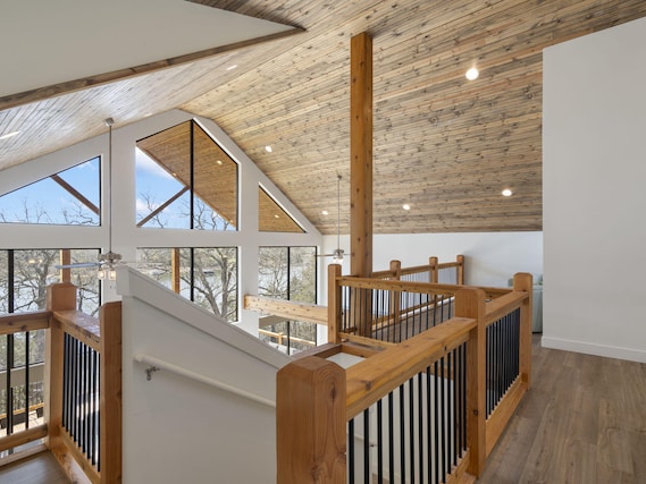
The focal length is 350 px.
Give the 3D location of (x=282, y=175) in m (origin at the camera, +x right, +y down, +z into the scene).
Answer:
(-1.03, -1.70, 8.85)

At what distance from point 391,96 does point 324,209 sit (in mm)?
4138

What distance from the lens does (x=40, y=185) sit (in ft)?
19.4

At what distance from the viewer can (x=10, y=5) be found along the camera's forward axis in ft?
5.61

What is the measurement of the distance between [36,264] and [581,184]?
318 inches

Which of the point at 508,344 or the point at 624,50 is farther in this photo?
the point at 624,50

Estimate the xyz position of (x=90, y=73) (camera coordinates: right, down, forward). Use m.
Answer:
(-1.70, -1.24, 2.57)

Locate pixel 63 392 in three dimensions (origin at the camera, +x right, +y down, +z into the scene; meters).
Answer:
(-1.65, 0.96, 2.24)

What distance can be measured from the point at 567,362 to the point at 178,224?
7223 mm

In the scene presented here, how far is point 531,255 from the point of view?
22.9ft

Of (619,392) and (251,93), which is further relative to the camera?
(251,93)

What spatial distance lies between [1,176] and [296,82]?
193 inches

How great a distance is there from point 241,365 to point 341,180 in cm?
632

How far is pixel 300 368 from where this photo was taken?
828mm

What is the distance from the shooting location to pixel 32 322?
2163mm

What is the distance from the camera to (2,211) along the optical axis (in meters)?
5.60

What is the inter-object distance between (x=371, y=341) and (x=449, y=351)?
272 centimetres

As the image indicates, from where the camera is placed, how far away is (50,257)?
6073 millimetres

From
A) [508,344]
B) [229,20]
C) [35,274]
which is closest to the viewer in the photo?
[508,344]

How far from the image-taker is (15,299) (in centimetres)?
572

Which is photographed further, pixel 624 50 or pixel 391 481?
pixel 624 50

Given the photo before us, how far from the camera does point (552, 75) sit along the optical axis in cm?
411

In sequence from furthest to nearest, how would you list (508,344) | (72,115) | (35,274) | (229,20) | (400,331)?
(35,274), (400,331), (72,115), (229,20), (508,344)
